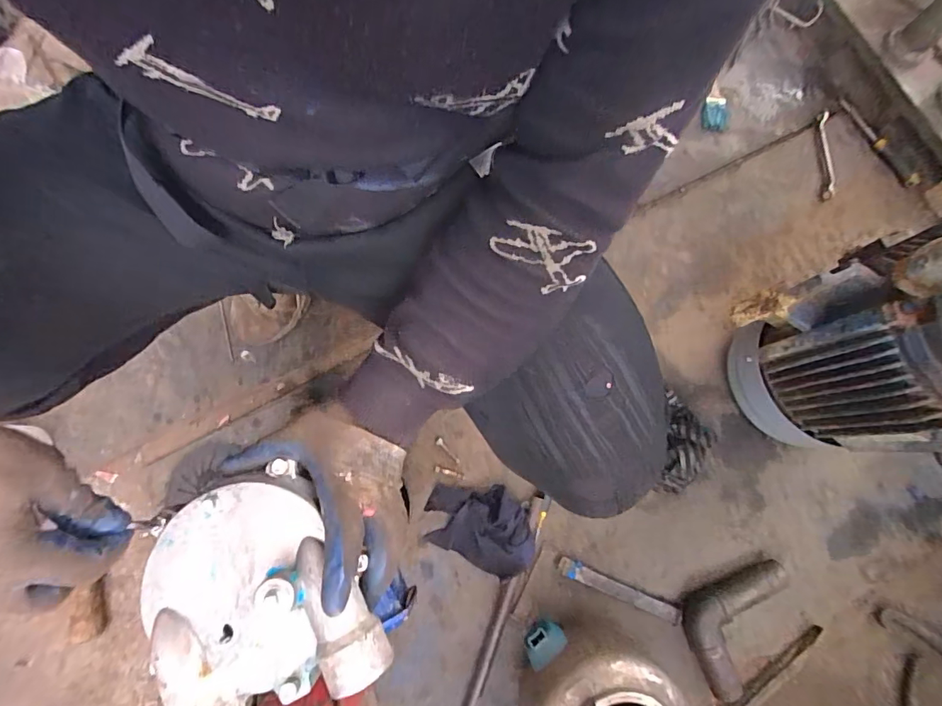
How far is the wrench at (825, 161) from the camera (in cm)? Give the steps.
Opposite edges: (822, 112), (828, 200)
True size across the view ~ 17.3 cm
Size in the image = sqrt((828 - 822)**2 + (200 - 112)**2) = 88 px
Focal length ~ 470 px
Distance from the camera = focal length * true size / size in the image = 470 * 17.3 / 88 = 92.4 cm
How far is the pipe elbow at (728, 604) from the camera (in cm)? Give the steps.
Opposite edges: (772, 559), (718, 700)
True size across the view ~ 24.3 cm
Size in the image = sqrt((772 - 718)**2 + (700 - 559)**2) = 151 px
Distance from the camera = focal length * true size / size in the image = 470 * 24.3 / 151 = 75.6 cm
